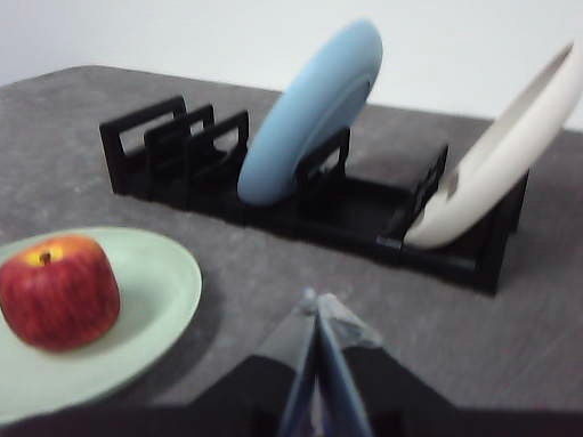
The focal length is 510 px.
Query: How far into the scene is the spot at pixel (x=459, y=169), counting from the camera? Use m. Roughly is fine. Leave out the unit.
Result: 0.49
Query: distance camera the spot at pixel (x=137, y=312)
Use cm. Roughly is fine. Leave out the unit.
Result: 39
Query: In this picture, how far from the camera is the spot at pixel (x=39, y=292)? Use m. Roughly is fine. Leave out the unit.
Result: 0.32
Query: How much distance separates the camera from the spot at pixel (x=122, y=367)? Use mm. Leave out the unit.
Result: 338
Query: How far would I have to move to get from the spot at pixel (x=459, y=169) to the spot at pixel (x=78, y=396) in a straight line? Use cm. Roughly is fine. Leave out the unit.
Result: 37
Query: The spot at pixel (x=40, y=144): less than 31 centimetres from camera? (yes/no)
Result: No.
